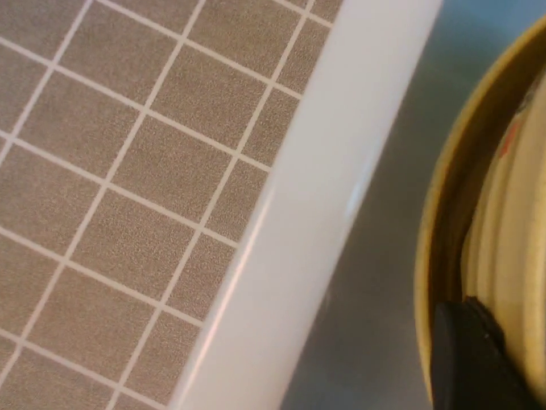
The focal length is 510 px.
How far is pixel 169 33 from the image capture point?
0.27 meters

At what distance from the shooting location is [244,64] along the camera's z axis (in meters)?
0.26

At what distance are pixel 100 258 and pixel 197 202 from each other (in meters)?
0.05

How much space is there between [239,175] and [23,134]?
0.10m

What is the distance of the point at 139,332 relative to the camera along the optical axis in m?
0.25

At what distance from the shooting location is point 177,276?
0.25 meters

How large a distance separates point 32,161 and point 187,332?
0.11m

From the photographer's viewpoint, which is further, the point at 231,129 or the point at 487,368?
the point at 231,129

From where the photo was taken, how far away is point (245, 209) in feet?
0.83

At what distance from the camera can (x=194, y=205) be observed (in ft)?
0.84

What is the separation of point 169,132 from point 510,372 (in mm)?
208

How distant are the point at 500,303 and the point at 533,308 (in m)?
0.01

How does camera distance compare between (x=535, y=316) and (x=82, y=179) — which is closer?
(x=535, y=316)

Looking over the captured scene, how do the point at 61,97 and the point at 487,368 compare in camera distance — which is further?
the point at 61,97

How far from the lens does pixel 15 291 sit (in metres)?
0.25

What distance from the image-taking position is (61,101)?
0.858 ft

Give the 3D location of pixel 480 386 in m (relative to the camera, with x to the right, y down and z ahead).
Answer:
(0.035, 0.030, 0.084)

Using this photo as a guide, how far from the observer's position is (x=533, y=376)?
3.32 inches

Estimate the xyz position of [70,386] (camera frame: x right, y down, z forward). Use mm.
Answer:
(-93, 84, 245)

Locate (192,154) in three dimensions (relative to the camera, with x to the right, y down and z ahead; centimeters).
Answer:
(-4.0, -2.5, 25.9)

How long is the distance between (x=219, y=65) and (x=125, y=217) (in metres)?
0.09
